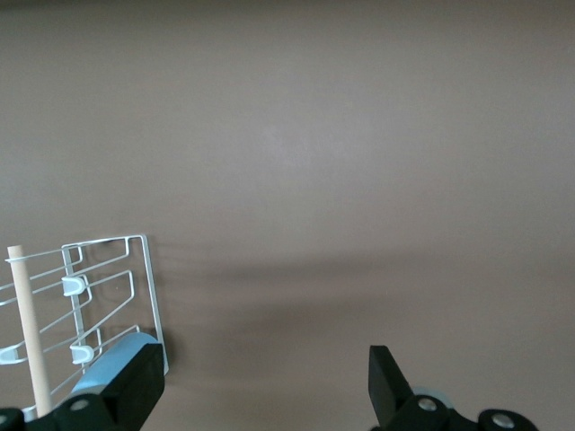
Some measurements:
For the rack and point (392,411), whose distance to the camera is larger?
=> The rack lies farther out.
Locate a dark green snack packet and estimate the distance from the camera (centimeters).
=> I can't tell, because I don't see any dark green snack packet.
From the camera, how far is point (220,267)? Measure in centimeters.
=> I'd say 53.3 cm.
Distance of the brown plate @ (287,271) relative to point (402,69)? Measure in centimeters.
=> I can't find the brown plate in this picture.
